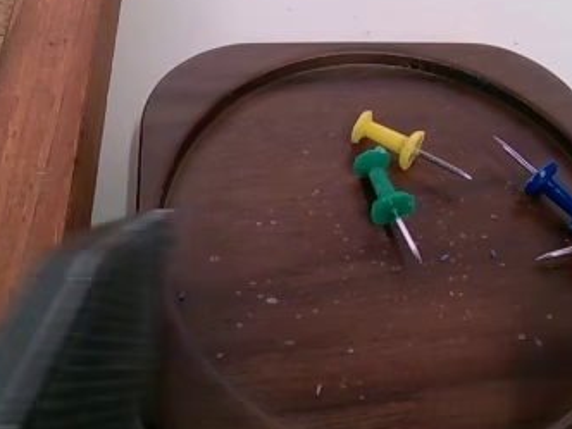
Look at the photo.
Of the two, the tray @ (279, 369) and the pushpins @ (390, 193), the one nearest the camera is the tray.
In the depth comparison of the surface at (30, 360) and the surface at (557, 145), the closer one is the surface at (30, 360).
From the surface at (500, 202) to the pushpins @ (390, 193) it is 2.4 cm.
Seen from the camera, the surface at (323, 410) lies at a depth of 10.8 cm.
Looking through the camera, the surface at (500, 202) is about 13.9 cm away.
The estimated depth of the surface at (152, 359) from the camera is 9.1 cm.
